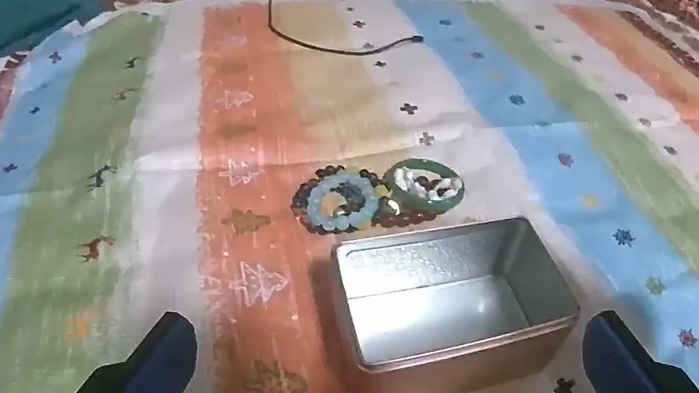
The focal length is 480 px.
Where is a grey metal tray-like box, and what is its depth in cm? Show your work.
Location: (443, 312)
Endpoints: (441, 228), (469, 390)
Size in the image = √((469 - 441)² + (390 - 228)²) = 164 px
Physical size ≈ 10.9 cm
Distance from the camera = focal length × physical size / size in the image = 480 × 10.9 / 164 = 31.9 cm
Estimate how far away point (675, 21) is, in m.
0.95
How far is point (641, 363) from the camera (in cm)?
8.2
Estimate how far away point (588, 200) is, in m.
0.45
